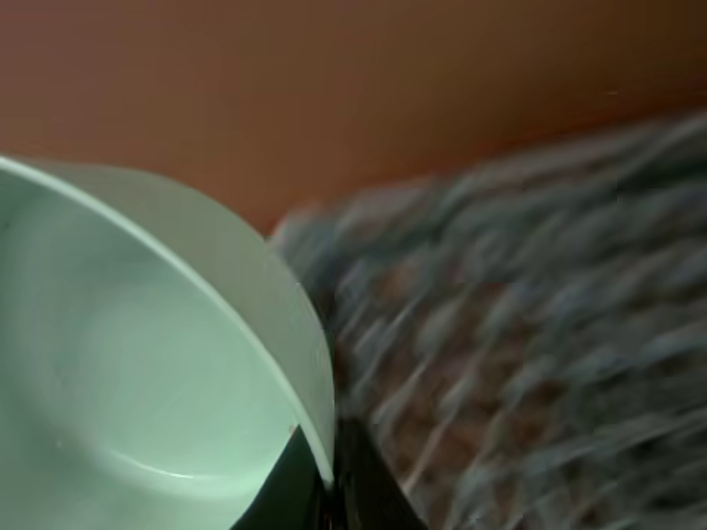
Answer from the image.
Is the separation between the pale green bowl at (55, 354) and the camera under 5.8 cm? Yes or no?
No
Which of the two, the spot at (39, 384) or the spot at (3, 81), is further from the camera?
The spot at (3, 81)
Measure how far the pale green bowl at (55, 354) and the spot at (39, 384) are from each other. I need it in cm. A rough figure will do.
Around 1 cm
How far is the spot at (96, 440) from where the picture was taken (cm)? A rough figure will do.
Around 13 cm
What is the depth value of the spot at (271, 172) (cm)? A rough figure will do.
Around 50 cm
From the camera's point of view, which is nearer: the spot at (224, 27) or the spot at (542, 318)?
The spot at (224, 27)
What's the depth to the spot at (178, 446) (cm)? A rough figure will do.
Around 13 cm
